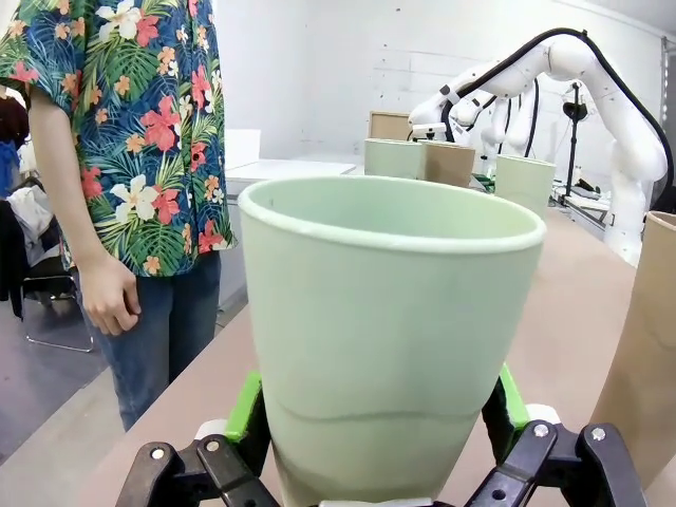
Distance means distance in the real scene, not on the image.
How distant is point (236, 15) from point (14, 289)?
196.6cm

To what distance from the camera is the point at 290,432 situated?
9.2 cm

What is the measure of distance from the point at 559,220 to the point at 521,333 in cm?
67.2

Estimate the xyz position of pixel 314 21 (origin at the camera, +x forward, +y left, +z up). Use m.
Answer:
(3.249, 0.251, 2.343)

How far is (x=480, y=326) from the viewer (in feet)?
0.236

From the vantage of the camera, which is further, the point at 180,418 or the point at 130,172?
the point at 130,172

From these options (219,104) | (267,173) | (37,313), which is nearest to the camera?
(219,104)

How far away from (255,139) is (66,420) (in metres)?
1.464

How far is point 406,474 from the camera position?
9.0 cm

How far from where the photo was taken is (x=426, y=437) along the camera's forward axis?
8.4 centimetres

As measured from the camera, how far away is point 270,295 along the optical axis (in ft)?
0.248

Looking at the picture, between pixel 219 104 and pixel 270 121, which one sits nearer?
pixel 219 104

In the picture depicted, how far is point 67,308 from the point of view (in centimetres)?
196.9

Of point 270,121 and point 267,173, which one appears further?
point 270,121

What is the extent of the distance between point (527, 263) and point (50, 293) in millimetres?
2353

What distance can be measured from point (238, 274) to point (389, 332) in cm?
237.4

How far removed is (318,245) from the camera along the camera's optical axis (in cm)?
6.4

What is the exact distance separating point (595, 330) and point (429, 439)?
1.215ft

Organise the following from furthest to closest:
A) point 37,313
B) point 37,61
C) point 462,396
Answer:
1. point 37,313
2. point 37,61
3. point 462,396

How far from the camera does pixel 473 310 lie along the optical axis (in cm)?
6.9

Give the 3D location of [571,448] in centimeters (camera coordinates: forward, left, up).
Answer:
(8.0, -6.1, -5.0)

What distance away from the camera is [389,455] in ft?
0.280

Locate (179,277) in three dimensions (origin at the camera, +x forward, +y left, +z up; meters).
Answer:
(0.724, 0.323, -0.034)
